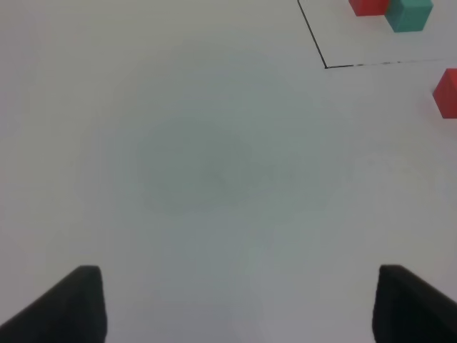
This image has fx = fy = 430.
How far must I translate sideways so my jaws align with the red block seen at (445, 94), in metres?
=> 0.228 m right
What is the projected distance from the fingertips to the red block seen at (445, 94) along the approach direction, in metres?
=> about 0.364 m
